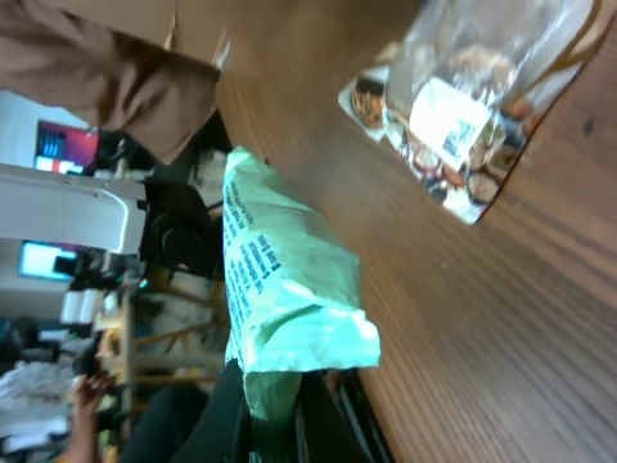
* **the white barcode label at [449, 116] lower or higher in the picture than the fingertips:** Higher
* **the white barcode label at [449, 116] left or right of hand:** Right
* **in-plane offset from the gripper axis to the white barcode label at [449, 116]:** Right by 10.3 centimeters, up by 2.7 centimeters
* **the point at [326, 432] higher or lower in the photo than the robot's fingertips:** Lower
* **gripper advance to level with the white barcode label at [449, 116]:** 19.8 centimeters
